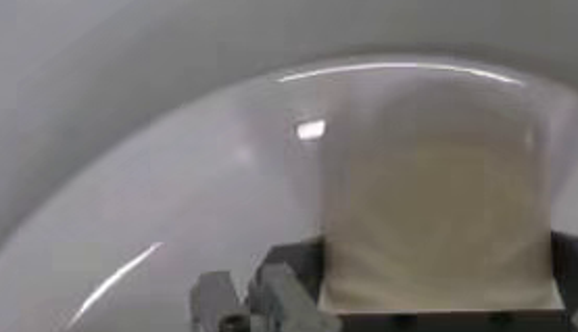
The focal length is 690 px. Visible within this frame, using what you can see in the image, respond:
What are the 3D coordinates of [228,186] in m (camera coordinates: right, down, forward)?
(-0.019, 0.006, 0.239)

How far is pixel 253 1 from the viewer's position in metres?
0.25

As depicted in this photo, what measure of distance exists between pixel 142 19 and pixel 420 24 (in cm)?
9.9

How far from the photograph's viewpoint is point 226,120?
0.23 m

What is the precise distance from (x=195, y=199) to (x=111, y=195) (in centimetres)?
2.6

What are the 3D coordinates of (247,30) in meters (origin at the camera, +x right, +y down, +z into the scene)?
(-0.014, -0.049, 0.252)

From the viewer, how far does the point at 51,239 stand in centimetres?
23.8

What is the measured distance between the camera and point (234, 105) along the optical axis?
22.8 centimetres

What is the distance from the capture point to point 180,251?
0.807ft

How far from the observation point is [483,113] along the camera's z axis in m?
0.24

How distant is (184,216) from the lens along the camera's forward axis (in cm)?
24.1

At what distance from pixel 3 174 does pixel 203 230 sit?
0.07 metres

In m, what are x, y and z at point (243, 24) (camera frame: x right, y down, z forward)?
(-0.016, -0.051, 0.252)

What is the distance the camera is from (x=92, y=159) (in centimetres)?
25.8

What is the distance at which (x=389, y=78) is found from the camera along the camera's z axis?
226mm
